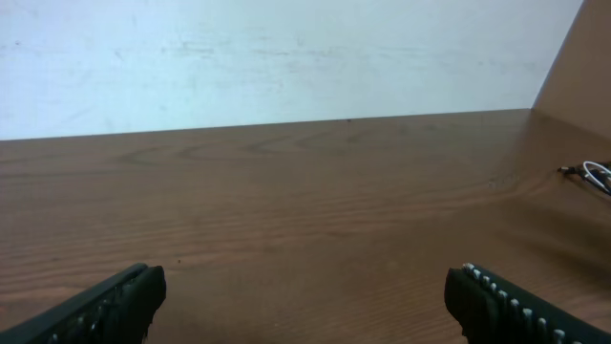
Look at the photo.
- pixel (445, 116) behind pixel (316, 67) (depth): 17.8 cm
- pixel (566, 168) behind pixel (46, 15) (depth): 15.1 cm
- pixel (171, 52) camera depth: 51.5 cm
